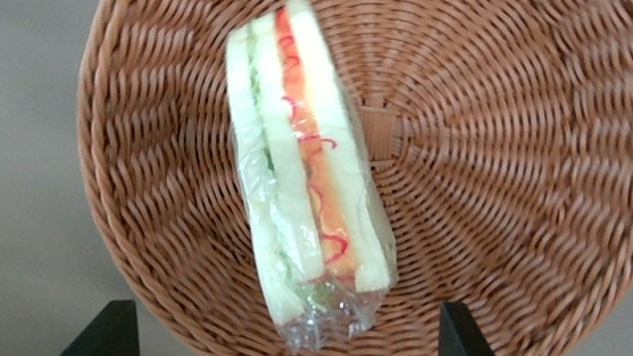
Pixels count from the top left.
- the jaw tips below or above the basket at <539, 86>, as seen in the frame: Below.
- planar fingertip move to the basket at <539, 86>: 5.0 in right and 2.5 in up.
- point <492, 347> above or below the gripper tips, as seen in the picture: Below.
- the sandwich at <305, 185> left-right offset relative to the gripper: 0.1 in right.
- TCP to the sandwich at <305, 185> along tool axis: 1.7 in.
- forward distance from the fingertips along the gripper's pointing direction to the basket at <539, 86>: 5.0 in.
